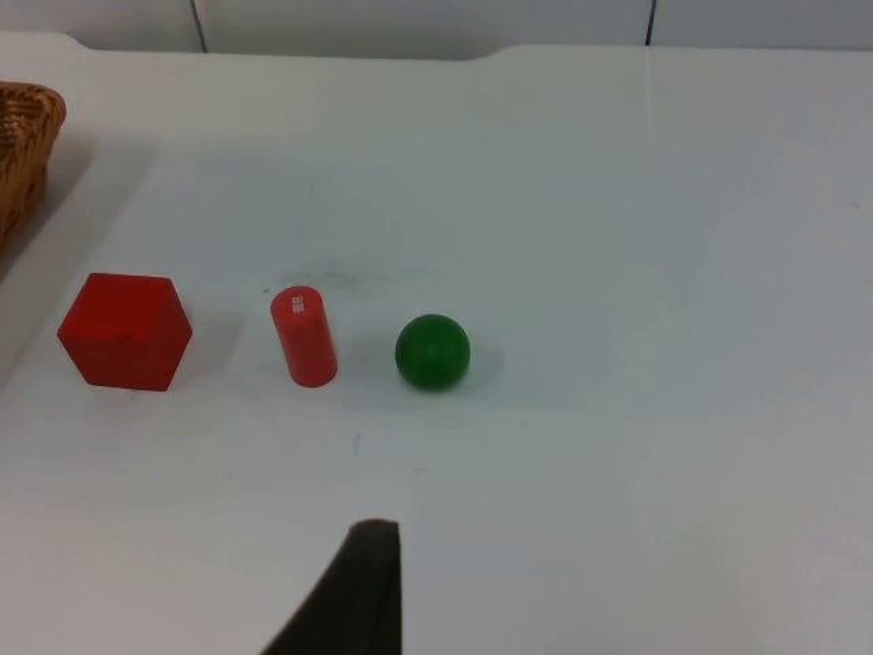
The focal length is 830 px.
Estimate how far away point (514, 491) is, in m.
0.439
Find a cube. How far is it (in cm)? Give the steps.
Pixel: (127, 333)
Endpoints: (61, 325), (190, 337)
Span in pixels = sqrt((190 - 61)^2 + (337 - 325)^2) = 130 px
True span ≈ 7.3 cm
Depth = focal length * true span / span in pixels = 830 * 7.3 / 130 = 46.6 cm
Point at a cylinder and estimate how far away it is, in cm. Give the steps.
Pixel: (304, 336)
Endpoints: (279, 343), (331, 330)
Span in pixels = sqrt((331 - 279)^2 + (343 - 330)^2) = 54 px
True span ≈ 2.9 cm
Depth = focal length * true span / span in pixels = 830 * 2.9 / 54 = 44.6 cm
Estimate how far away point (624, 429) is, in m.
0.462
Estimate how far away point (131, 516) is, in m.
0.438
